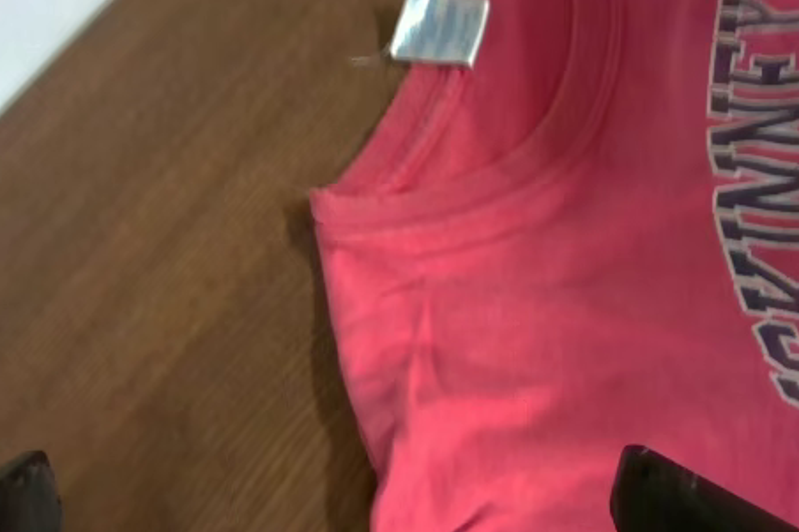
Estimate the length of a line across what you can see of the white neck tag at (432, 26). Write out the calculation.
Physical size ≈ 3.6 cm
Edge pixels: (401, 19), (482, 37)
Size in the image = √((482 - 401)² + (37 - 19)²) = 83 px
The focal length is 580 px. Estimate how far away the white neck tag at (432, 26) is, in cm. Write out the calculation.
Depth = focal length · physical size / size in the image = 580 · 3.6 / 83 = 25.2 cm
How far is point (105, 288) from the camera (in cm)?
24.0
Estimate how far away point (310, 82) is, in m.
0.26
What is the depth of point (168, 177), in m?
0.25
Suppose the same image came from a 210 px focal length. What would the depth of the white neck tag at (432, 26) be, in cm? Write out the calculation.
Depth = focal length · physical size / size in the image = 210 · 3.6 / 83 = 9.1 cm
